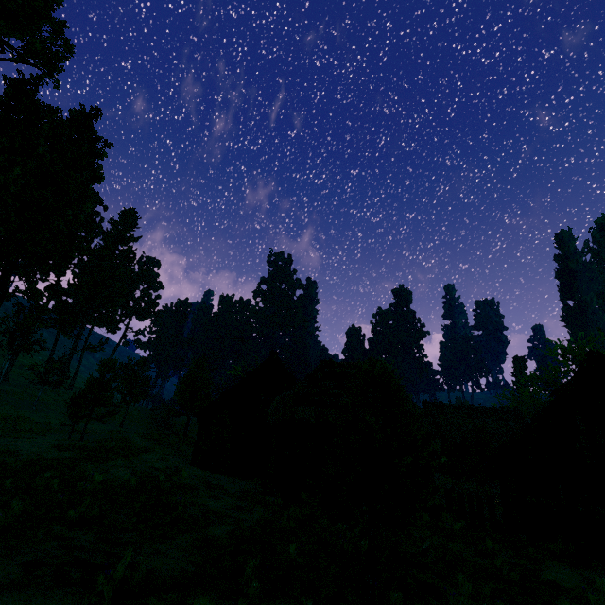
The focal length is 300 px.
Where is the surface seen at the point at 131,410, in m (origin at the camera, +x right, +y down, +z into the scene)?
(-26.93, 17.09, 47.75)

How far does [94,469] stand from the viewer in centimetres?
1124

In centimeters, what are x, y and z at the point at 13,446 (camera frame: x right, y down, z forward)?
(-1346, 672, 1409)

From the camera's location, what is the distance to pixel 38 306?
31.4 m

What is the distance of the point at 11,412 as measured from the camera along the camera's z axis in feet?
94.6

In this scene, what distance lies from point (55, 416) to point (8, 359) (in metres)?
11.3

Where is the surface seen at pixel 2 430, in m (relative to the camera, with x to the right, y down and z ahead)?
(-24.43, 10.43, 24.62)

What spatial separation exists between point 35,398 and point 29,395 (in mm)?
815

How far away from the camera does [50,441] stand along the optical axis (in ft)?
54.0

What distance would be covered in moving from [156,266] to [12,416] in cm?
4444

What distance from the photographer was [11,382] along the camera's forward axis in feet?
132

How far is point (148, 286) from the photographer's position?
67.6 metres

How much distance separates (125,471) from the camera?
455 inches

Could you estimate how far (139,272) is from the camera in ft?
212

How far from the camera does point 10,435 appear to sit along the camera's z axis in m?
22.1

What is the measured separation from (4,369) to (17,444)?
3129 centimetres

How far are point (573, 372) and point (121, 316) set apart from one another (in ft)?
210
